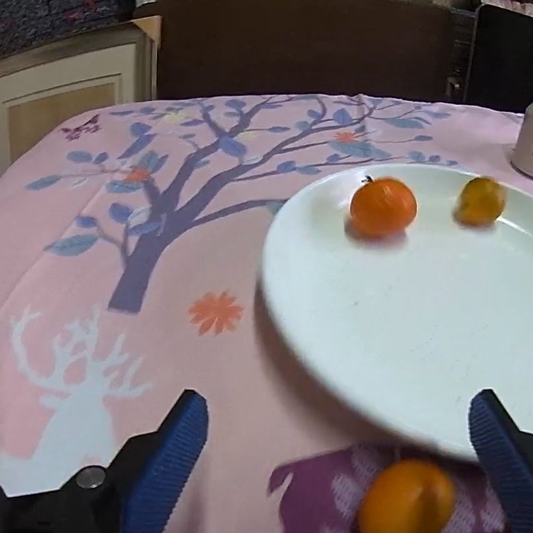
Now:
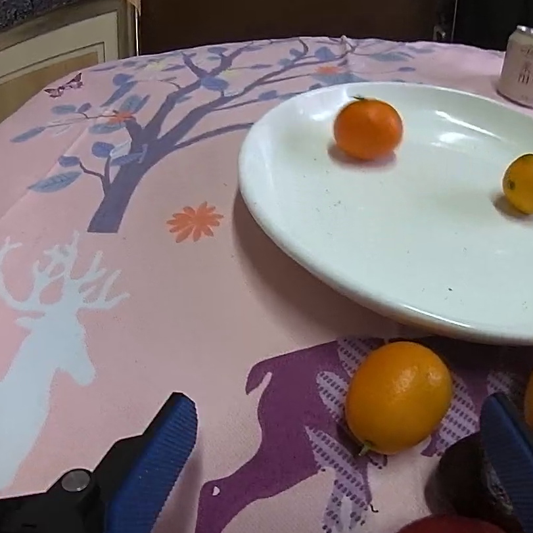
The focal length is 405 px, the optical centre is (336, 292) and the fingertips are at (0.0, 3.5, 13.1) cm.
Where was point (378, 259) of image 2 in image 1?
[392, 367]
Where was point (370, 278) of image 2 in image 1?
[384, 388]
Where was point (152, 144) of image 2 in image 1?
[171, 215]
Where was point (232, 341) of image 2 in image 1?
[254, 442]
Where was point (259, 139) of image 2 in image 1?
[278, 228]
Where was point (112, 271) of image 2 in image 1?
[135, 357]
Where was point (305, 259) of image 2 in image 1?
[322, 370]
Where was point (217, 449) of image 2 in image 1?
out of view
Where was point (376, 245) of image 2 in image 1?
[390, 351]
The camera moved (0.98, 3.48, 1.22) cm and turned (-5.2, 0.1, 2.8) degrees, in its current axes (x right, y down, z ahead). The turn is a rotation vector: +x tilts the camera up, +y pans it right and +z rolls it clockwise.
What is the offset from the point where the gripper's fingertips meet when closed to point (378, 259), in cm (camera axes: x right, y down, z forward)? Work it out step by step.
In image 1: (392, 367)
Lens distortion: small
Without the rotation = (392, 367) rotated by (5.2, -0.1, -2.8) degrees = (393, 327)
Disparity in y = 327 - 259 = 68 px
Pixels from centre = 327 - 292 = 35 px
Depth = (focal length × move down - pixels from centre × move ahead) / disparity = (405 × 3.48 - 35 × 1.22) / 68 = (1409.4 - 42.7) / 68 = 1366.7 / 68 = 20.1 cm
Right of the camera = (x - centre x) × depth / focal length = (378 - 336) × 20.1 / 405 = 2.1 cm
Down from the camera = (y - centre y) × depth / focal length = (259 - 292) × 20.1 / 405 = -1.6 cm
From the fingertips = (right, down, depth) - fingertips = (2.1, -1.6, 20.1) - (0.0, 3.5, 13.1) = (2.1, -5.1, 7.0) cm
Would closing now pinch that exact spot? no
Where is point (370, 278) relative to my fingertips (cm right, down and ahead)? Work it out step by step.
In image 1: (384, 388)
Lens distortion: small
Without the rotation = (384, 388) rotated by (5.2, -0.1, -2.8) degrees = (386, 348)
Disparity in y = 348 - 278 = 70 px
Pixels from centre = 348 - 292 = 56 px
Depth = (focal length × move down - pixels from centre × move ahead) / disparity = (405 × 3.48 - 56 × 1.22) / 70 = (1409.4 - 68.32) / 70 = 1341.08 / 70 = 19.2 cm
Right of the camera = (x - centre x) × depth / focal length = (370 - 336) × 19.2 / 405 = 1.6 cm
Down from the camera = (y - centre y) × depth / focal length = (278 - 292) × 19.2 / 405 = -0.7 cm
From the fingertips = (right, down, depth) - fingertips = (1.6, -0.7, 19.2) - (0.0, 3.5, 13.1) = (1.6, -4.2, 6.1) cm
Would closing now pinch that exact spot? no
